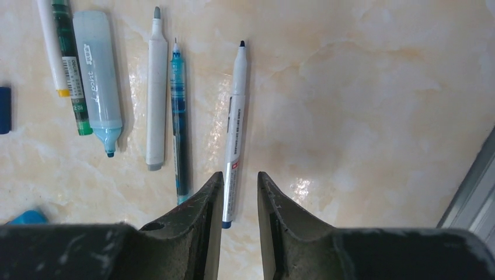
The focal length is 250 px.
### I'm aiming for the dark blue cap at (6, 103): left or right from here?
left

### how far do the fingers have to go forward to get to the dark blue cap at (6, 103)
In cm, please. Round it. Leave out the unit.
8

